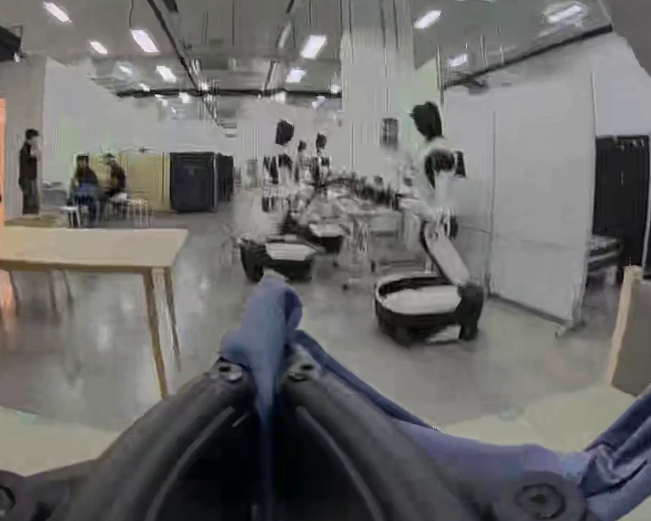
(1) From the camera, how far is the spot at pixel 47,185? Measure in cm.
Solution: 519.0
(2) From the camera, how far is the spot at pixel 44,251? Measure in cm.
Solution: 143.9
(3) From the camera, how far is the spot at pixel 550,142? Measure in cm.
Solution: 247.8
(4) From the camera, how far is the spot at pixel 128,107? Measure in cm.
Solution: 704.9
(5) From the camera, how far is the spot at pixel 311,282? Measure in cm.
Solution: 384.0
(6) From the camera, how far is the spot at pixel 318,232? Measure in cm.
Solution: 472.8
